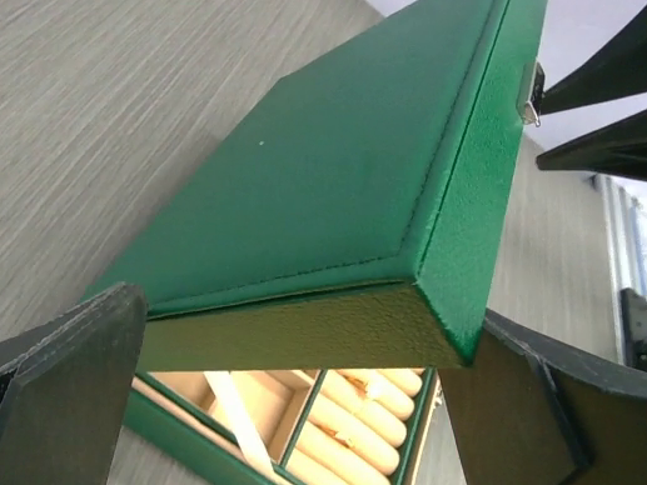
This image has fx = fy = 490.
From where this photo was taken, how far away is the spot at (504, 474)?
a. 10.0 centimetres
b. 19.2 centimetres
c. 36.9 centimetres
a
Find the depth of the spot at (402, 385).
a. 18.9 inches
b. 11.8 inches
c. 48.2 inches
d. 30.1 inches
b
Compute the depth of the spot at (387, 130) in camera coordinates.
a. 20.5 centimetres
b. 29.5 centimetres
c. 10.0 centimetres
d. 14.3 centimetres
d
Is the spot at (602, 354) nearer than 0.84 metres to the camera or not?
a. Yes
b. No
a
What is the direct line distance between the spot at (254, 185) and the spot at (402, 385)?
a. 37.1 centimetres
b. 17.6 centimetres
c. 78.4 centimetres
b
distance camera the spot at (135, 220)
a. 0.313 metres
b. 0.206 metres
a
